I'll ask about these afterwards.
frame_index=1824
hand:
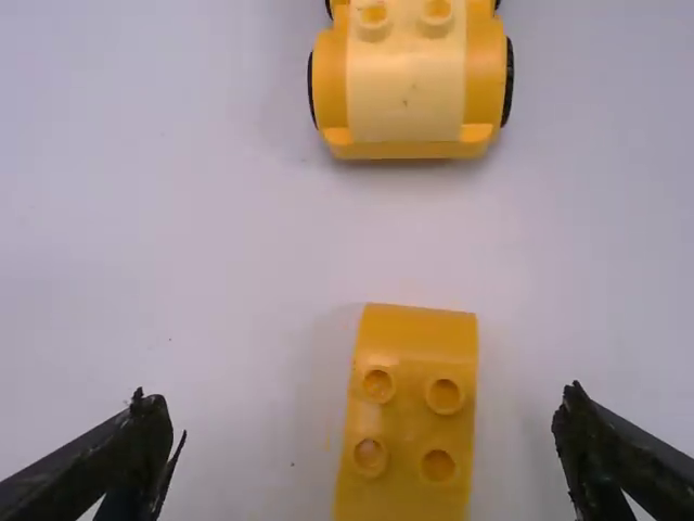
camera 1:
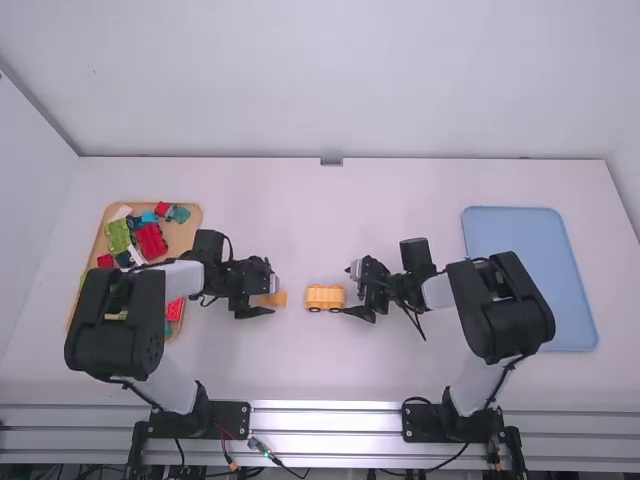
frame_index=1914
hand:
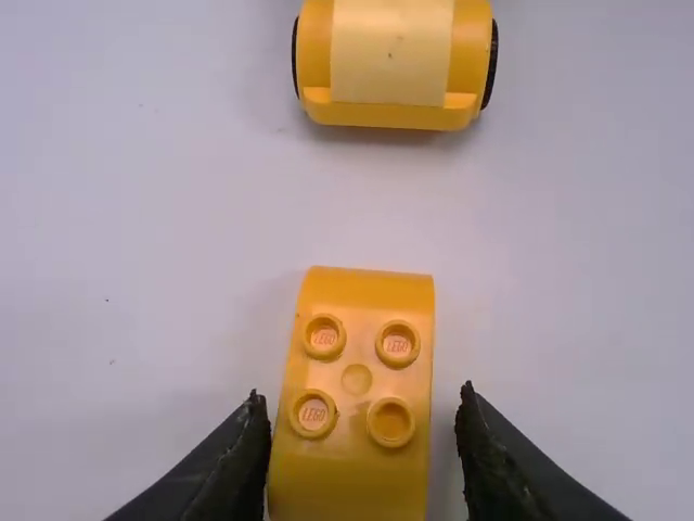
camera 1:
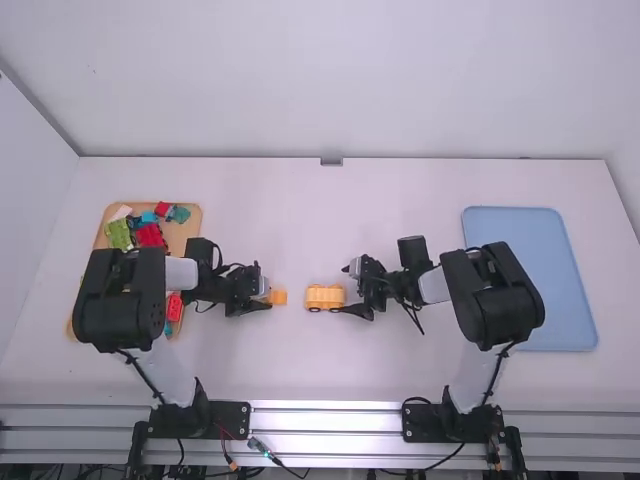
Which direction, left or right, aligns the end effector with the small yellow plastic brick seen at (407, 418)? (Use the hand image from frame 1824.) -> right
